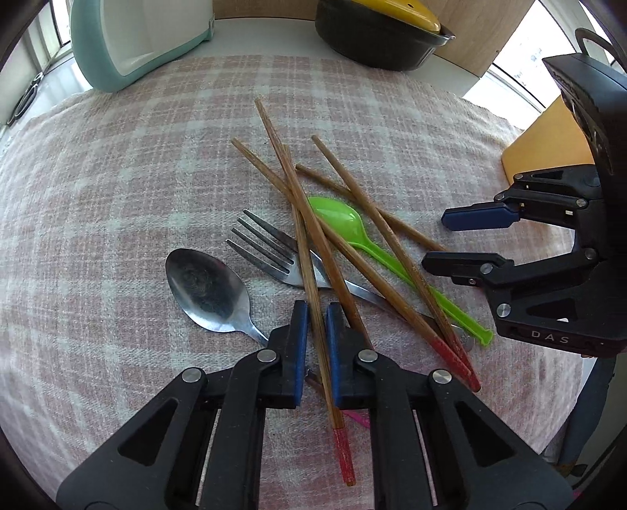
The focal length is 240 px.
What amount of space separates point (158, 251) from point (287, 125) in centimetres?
12.2

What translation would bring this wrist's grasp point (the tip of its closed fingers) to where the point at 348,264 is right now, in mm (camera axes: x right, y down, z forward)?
(20, -26, 8)

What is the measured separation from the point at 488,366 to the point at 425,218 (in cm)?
13.3

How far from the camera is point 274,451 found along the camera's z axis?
99 mm

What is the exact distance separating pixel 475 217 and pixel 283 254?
130 mm

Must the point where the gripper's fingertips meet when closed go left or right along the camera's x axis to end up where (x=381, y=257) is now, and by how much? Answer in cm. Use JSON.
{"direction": "right", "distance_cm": 4.2}

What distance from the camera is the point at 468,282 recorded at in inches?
4.77

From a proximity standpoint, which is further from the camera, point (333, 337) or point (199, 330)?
point (199, 330)

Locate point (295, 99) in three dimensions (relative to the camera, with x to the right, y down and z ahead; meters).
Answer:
(-0.015, -0.121, 0.170)

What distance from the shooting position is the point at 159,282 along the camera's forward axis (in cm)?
11.4

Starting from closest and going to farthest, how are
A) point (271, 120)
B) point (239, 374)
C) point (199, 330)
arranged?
point (239, 374)
point (199, 330)
point (271, 120)

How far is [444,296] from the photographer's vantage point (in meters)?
0.144

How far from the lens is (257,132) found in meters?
0.153

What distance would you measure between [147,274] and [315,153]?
0.433 feet

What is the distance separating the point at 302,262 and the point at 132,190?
0.123 metres

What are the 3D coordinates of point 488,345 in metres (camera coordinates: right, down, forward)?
(0.140, 0.078, 0.145)

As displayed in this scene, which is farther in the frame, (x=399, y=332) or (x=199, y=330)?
(x=399, y=332)

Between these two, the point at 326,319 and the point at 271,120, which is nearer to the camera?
the point at 326,319

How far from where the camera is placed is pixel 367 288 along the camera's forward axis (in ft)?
0.450

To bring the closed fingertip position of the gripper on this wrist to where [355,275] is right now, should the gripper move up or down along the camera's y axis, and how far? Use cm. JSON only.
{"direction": "up", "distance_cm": 1.9}

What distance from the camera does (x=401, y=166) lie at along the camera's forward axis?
171 millimetres

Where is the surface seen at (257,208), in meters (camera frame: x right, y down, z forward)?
(-0.033, -0.023, 0.138)

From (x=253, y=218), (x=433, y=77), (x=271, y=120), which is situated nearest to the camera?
(x=253, y=218)

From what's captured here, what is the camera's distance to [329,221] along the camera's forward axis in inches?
5.48

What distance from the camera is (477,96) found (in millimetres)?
278

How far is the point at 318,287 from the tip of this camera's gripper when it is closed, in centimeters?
1.4

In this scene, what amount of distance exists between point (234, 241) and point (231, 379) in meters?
0.080
